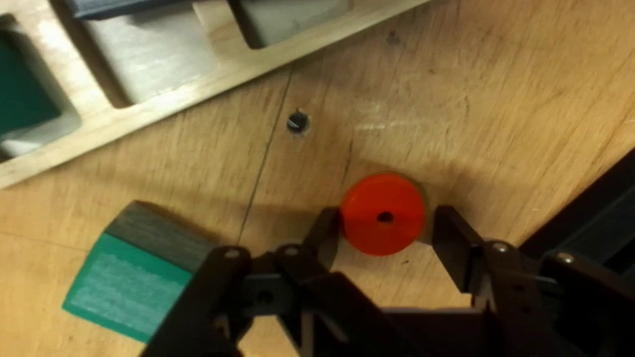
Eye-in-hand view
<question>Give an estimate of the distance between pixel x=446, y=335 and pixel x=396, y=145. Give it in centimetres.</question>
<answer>Approx. 8.5 cm.</answer>
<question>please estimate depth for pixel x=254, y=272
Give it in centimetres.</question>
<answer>Approx. 11.0 cm.</answer>
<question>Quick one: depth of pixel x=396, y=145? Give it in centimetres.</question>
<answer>Approx. 15.4 cm.</answer>
